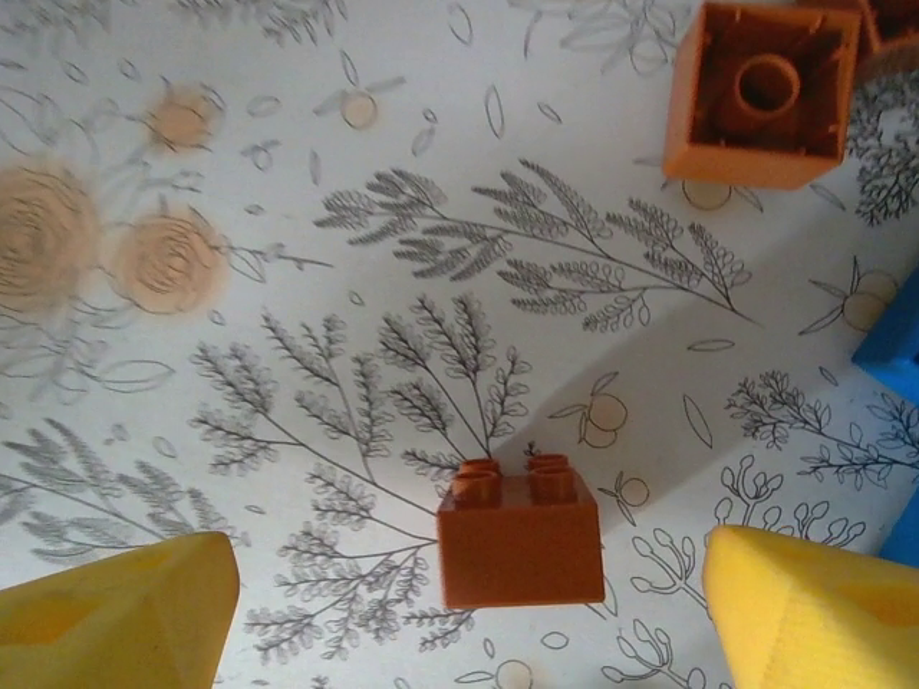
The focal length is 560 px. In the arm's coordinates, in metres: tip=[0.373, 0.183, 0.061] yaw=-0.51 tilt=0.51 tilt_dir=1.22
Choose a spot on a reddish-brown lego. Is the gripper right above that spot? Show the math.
Reddish-brown lego: at (519, 537)
Going straight down, the gripper lands at: (476, 533)
Gap right in the image ≈ 0.008 m
Gap up in the image ≈ 0.000 m
Image right, in the arm's axes = (cos(yaw), sin(yaw)) = (cos(-0.51), sin(-0.51)) = (0.873, -0.488)
Image up, in the arm's axes = (-sin(yaw), cos(yaw)) = (0.488, 0.873)
Move = gap right × image right + gap up × image up = 0.008 × (0.873, -0.488) + 0.000 × (0.488, 0.873) = (0.007, -0.004) m
New position = tip + move = (0.373, 0.183) + (0.007, -0.004) = (0.380, 0.179) m
Distance to move = √(0.007² + (-0.004)²) = 0.008 m
Lined up (within 0.02 m)? 0.008 < 0.02, so yes
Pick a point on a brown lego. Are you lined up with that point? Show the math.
Brown lego: at (761, 94)
Going straight down, the gripper lands at: (476, 533)
Gap right in the image ≈ 0.062 m
Gap up in the image ≈ 0.091 m
Image right, in the arm's axes = (cos(yaw), sin(yaw)) = (cos(-0.51), sin(-0.51)) = (0.873, -0.488)
Image up, in the arm's axes = (-sin(yaw), cos(yaw)) = (0.488, 0.873)
Move = gap right × image right + gap up × image up = 0.062 × (0.873, -0.488) + 0.091 × (0.488, 0.873) = (0.099, 0.049) m
New position = tip + move = (0.373, 0.183) + (0.099, 0.049) = (0.472, 0.232) m
Distance to move = √(0.099² + 0.049²) = 0.110 m
Lined up (within 0.02 m)? 0.110 ≥ 0.02, so no
